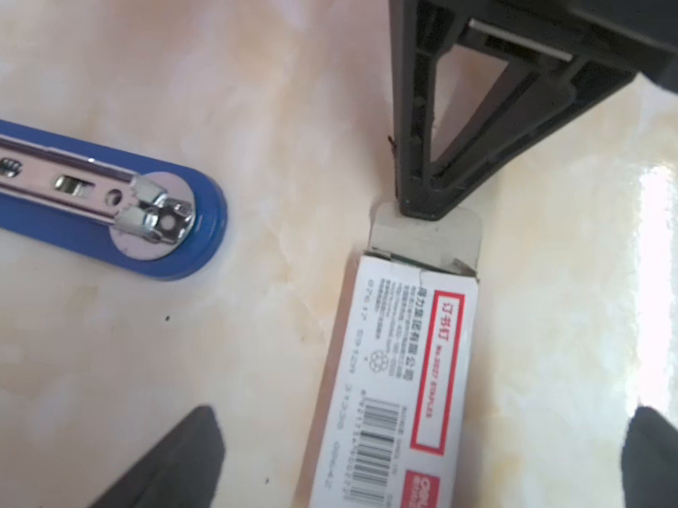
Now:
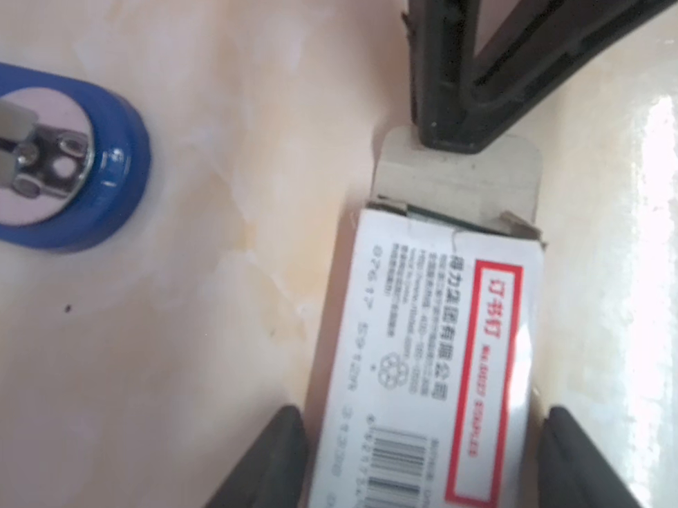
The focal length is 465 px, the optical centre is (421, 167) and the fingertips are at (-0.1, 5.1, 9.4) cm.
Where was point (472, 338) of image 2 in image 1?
[430, 341]
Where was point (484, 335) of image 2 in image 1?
[438, 339]
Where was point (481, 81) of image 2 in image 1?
[438, 175]
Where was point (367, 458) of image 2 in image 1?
[360, 418]
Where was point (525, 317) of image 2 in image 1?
[465, 328]
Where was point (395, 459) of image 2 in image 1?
[378, 419]
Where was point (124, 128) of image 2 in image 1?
[214, 199]
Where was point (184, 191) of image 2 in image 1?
[248, 242]
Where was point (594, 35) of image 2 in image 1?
[503, 152]
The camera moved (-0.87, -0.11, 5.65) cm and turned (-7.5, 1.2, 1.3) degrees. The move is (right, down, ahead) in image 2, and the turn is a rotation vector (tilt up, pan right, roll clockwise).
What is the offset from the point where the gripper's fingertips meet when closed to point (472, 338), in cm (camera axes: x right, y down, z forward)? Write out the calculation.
Match in image 1: (430, 341)
Lens distortion: small, but non-square pixels can throw off triangulation
Estimated depth ≈ 9.5 cm
Right of the camera ≈ 1.0 cm
Down from the camera ≈ 3.3 cm
Offset = (right, down, depth) − fingertips = (1.0, 3.3, 9.5) − (-0.1, 5.1, 9.4) = (1.1, -1.8, 0.1) cm
Between the fingers? maybe
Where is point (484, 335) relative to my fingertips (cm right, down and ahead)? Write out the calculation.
Match in image 1: (438, 339)
Lens distortion: small, but non-square pixels can throw off triangulation
Estimated depth ≈ 9.5 cm
Right of the camera ≈ 1.3 cm
Down from the camera ≈ 3.2 cm
Offset = (right, down, depth) − fingertips = (1.3, 3.2, 9.5) − (-0.1, 5.1, 9.4) = (1.4, -1.9, 0.1) cm
Between the fingers? maybe
